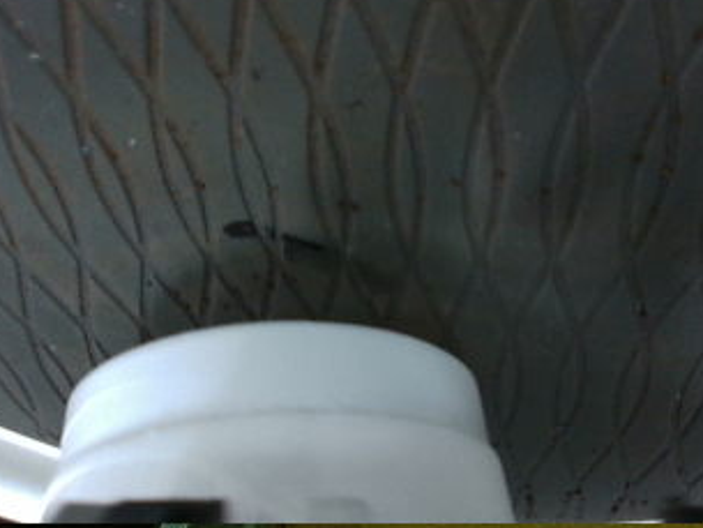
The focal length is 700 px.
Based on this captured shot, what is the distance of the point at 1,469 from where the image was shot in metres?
0.143

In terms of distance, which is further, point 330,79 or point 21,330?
point 21,330

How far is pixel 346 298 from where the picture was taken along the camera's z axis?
0.107 meters

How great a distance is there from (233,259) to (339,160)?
0.025 m

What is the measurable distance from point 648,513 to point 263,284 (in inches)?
3.67

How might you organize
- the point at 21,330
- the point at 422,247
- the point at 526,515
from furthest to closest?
the point at 526,515
the point at 21,330
the point at 422,247

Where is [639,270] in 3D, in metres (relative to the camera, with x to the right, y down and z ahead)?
(0.040, 0.001, 0.096)

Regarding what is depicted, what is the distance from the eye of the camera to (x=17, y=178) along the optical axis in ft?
0.318

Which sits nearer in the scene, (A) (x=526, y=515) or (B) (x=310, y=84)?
(B) (x=310, y=84)

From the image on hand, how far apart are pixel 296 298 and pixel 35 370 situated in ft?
0.177

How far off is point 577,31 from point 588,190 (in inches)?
0.85

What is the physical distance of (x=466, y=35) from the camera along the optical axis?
0.247 ft

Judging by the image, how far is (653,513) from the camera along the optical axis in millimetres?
141

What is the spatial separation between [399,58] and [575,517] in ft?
0.357

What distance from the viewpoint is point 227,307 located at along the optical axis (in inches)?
4.41

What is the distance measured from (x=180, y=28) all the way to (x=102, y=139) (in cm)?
2.0

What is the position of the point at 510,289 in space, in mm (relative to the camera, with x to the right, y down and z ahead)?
(23, 4, 102)

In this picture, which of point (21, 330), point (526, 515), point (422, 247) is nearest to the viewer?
point (422, 247)

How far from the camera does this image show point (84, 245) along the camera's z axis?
0.105 meters

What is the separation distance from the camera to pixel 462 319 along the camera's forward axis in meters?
0.108

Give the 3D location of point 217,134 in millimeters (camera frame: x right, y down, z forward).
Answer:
(-17, -16, 88)

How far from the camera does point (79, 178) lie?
96mm

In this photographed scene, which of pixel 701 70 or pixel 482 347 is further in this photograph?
pixel 482 347
